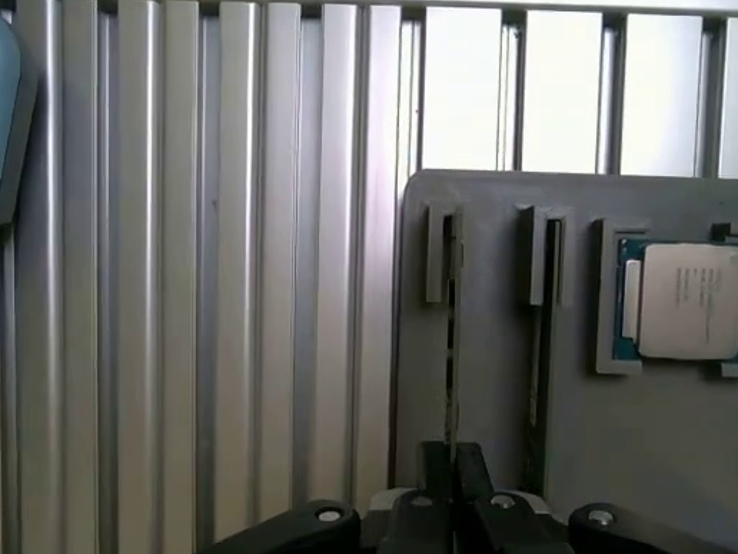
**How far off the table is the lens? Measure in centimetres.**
The camera is at 22.6 cm.

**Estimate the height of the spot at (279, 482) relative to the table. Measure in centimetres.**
It's 0.0 cm up.

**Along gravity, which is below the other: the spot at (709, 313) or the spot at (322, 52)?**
The spot at (322, 52) is lower.

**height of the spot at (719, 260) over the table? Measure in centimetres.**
Its height is 2.2 cm.

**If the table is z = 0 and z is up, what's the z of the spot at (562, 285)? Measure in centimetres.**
It's 3.1 cm up.

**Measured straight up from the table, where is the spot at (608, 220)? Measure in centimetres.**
Its height is 1.8 cm.

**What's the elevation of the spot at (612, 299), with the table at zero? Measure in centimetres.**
Its height is 1.7 cm.

